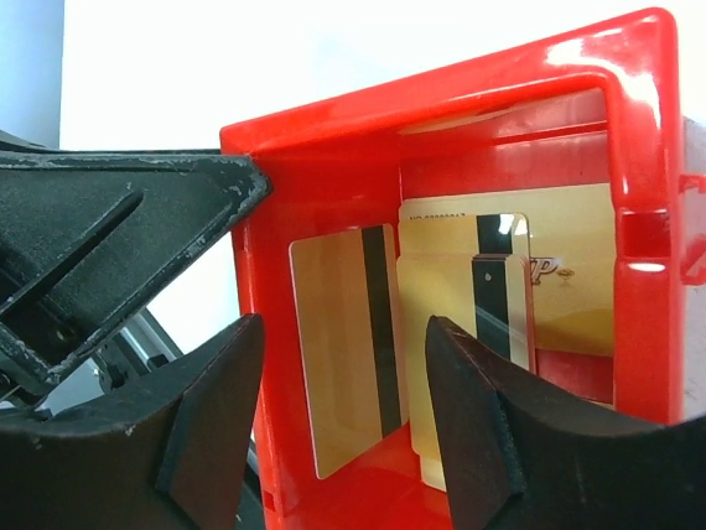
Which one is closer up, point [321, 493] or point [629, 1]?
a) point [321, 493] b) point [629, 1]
b
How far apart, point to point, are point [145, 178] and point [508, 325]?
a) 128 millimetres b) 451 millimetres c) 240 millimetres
a
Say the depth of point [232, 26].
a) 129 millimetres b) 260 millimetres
b
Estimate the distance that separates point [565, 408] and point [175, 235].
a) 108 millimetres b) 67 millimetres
a
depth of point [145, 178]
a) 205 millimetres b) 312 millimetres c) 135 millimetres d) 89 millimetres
c
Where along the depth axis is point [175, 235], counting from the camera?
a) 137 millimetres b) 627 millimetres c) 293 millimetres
a
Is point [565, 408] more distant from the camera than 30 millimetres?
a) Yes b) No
a
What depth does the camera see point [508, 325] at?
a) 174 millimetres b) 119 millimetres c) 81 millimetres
a
